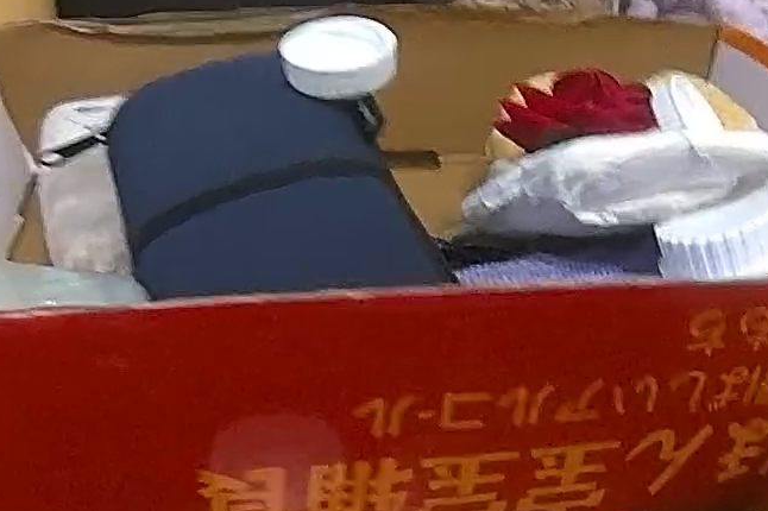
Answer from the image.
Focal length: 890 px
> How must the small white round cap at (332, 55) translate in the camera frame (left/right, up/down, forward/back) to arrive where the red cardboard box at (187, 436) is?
left: 2.8 cm, down: 9.4 cm, back: 6.4 cm
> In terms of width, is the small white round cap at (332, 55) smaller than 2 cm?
no
